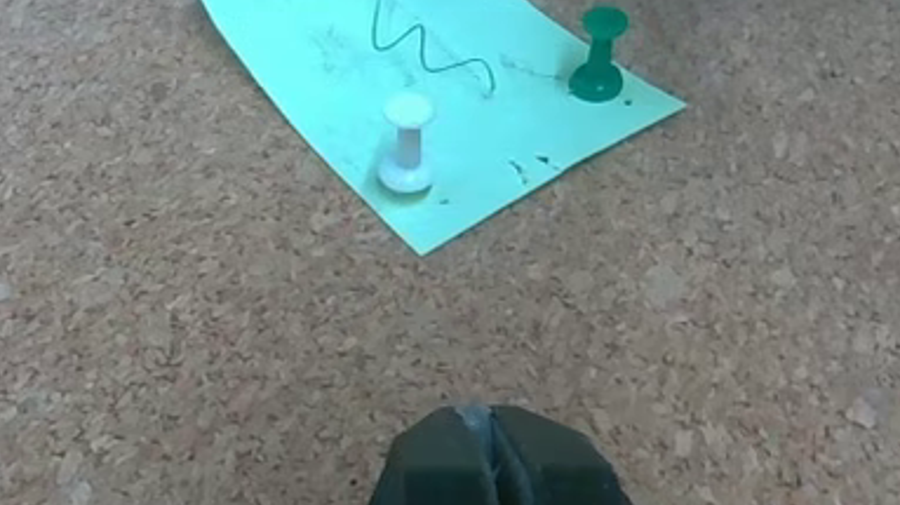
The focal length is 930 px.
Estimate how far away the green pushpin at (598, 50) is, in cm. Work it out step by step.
Real size: about 1.4 cm
Edges: (593, 102), (604, 6)
Size in the image = sqrt((604 - 593)^2 + (102 - 6)^2) = 97 px
Distance = focal length * real size / size in the image = 930 * 1.4 / 97 = 13.4 cm
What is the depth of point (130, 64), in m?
0.15
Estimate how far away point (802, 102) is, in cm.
14.5
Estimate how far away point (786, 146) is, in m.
0.14
